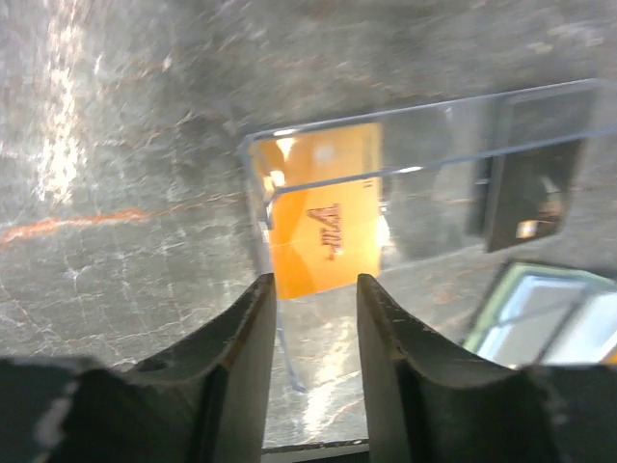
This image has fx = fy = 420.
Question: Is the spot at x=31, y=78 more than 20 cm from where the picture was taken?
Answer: nope

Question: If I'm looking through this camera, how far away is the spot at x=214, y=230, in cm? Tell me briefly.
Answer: I'd say 19.6 cm.

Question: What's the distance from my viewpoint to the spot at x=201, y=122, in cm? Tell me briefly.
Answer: 17.1 cm.

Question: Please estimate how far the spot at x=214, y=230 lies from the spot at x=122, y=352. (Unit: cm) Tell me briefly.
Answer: Around 8.3 cm, point to point.

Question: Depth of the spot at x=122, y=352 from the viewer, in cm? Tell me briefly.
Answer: About 21.5 cm from the camera.

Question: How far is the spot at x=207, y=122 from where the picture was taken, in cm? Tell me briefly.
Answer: The camera is 17.2 cm from the spot at x=207, y=122.

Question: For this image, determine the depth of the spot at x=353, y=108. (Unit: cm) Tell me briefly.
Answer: About 18.7 cm.

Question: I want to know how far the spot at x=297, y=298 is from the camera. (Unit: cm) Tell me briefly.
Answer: Its depth is about 23.1 cm.

